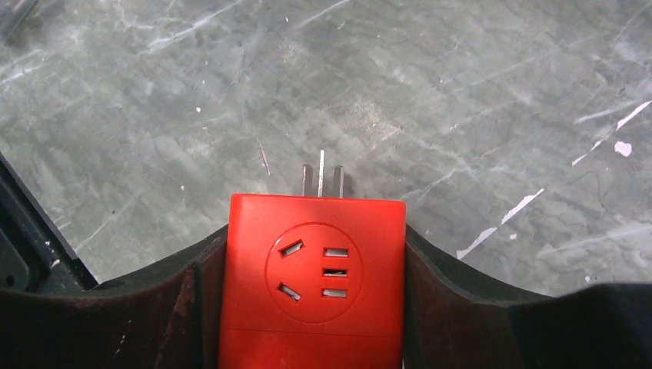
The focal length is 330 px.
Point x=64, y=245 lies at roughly 20.2 cm from the camera.
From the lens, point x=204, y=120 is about 18.5 cm away.
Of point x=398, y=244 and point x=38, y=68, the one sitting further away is point x=38, y=68.
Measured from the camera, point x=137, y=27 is 19.2 cm away.
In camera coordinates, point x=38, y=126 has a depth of 20.5 cm.
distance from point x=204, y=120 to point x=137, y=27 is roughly 7.0 cm
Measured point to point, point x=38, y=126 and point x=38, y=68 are 3.6 cm apart.
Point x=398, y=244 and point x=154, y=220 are 14.9 cm apart.
